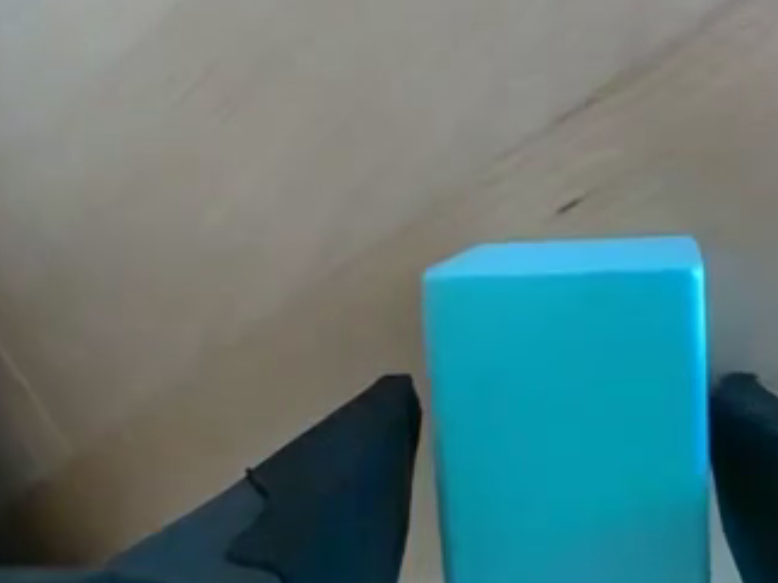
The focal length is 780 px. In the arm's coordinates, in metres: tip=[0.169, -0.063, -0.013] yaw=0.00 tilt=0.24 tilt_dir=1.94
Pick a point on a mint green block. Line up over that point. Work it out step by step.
Mint green block: at (569, 451)
Spot straight below the gripper: (548, 417)
Error right in the picture ≈ 0.002 m
Error up in the picture ≈ 0.003 m
Picture right, in the arm's axes = (cos(yaw), sin(yaw)) = (cos(0.00), sin(0.00)) = (1.000, 0.000)
Picture up, in the arm's axes = (-sin(yaw), cos(yaw)) = (0.000, 1.000)
Move = error right × picture right + error up × picture up = 0.002 × (1.000, 0.000) + 0.003 × (0.000, 1.000) = (0.002, 0.003) m
Target = tip + move = (0.169, -0.063) + (0.002, 0.003) = (0.171, -0.060) m
Distance to move = √(0.002² + 0.003²) = 0.004 m
Already lined up (within 0.02 m)? 0.004 < 0.02, so yes
